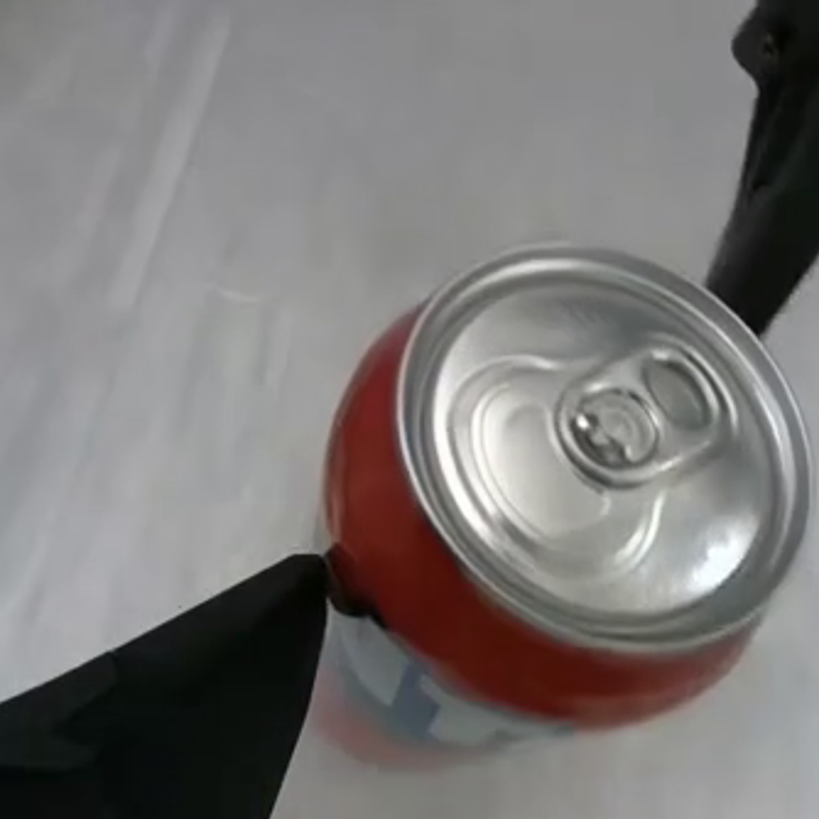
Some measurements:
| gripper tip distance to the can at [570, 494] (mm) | 29 |
